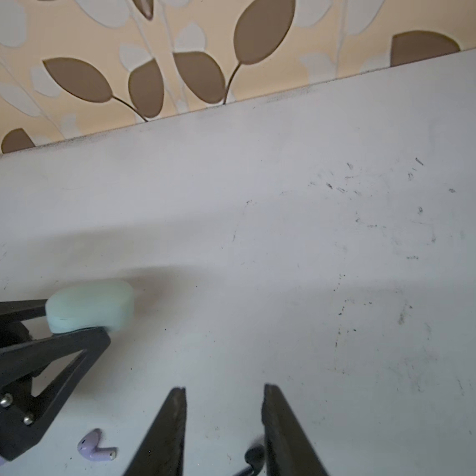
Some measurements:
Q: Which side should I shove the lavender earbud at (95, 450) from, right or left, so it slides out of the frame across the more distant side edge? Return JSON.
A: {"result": "left"}
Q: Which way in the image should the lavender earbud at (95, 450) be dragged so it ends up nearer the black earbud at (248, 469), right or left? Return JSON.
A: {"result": "right"}
